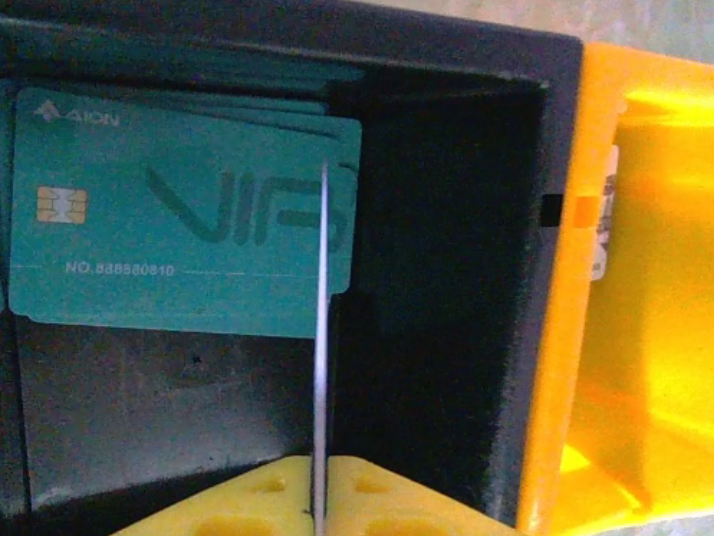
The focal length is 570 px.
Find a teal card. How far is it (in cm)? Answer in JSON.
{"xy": [167, 219], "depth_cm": 14.8}
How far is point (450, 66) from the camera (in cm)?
10.0
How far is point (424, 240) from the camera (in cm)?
14.9
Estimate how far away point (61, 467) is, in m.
0.16
